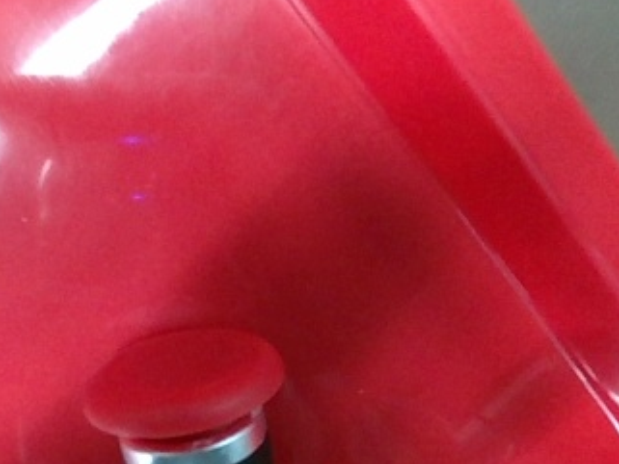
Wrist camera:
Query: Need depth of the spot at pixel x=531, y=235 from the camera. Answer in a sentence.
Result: The distance from the camera to the spot at pixel x=531, y=235 is 0.155 m.
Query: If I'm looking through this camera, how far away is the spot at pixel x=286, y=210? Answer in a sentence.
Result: The spot at pixel x=286, y=210 appears at a camera distance of 0.160 m.
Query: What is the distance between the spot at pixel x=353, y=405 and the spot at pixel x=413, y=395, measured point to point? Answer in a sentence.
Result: The distance separating the spot at pixel x=353, y=405 and the spot at pixel x=413, y=395 is roughly 0.014 m.
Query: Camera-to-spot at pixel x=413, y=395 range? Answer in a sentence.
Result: Looking through the camera, the spot at pixel x=413, y=395 is about 0.172 m away.
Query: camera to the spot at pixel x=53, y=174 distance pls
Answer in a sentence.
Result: From where the picture was taken, the spot at pixel x=53, y=174 is about 0.149 m away.
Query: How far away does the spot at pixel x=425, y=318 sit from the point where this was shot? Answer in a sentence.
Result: The spot at pixel x=425, y=318 lies at roughly 0.170 m from the camera.
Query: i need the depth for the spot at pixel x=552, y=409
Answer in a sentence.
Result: The spot at pixel x=552, y=409 lies at roughly 0.180 m from the camera.
